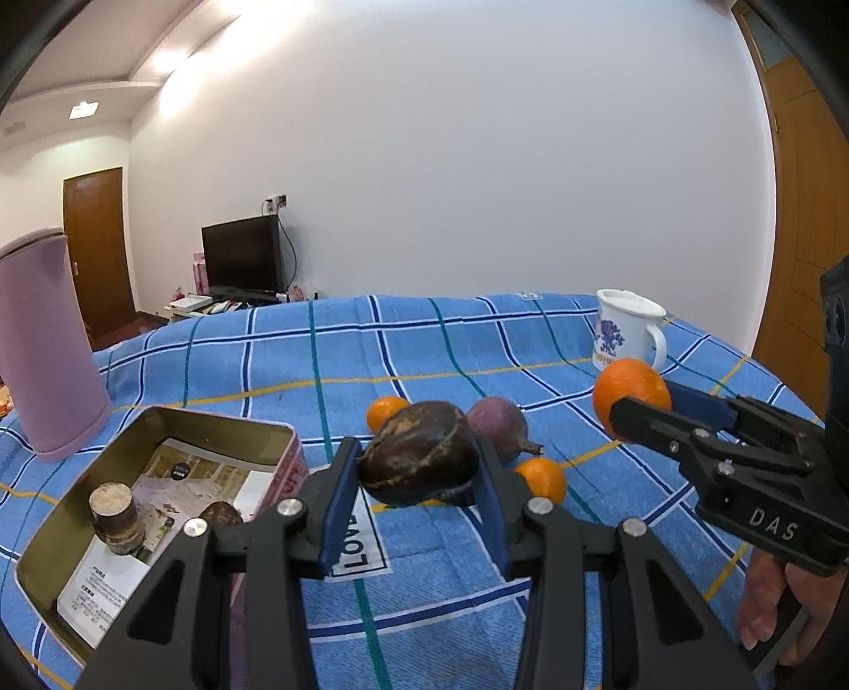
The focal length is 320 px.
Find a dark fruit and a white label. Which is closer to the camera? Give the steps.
Dark fruit: at (423, 456), depth: about 9.5 cm
White label: at (364, 554), depth: about 16.1 cm
Depths: 9.5 < 16.1
Answer: dark fruit
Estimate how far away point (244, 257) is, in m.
1.662
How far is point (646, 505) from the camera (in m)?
0.178
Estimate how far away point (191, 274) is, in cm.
217.8
